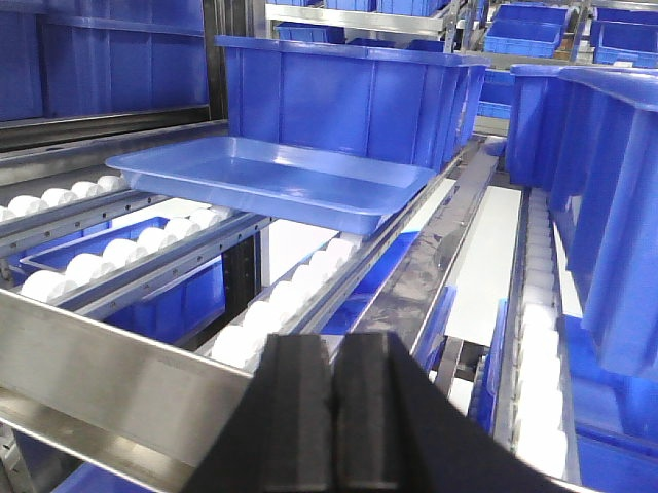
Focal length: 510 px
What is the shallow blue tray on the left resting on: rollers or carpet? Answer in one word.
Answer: Rollers
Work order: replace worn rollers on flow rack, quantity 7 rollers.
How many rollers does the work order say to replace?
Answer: The work order says to replace 7 rollers.
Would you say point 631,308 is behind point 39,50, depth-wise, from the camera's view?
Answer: No
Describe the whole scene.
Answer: The photo shows a metal rack with sloping lanes of white rollers and steel rails. Blue plastic containers sit on it at several levels, including a shallow one towards the left and deeper ones behind it and on the right. A dark, blurry shape, probably part of the gripper, reaches in from the bottom edge.
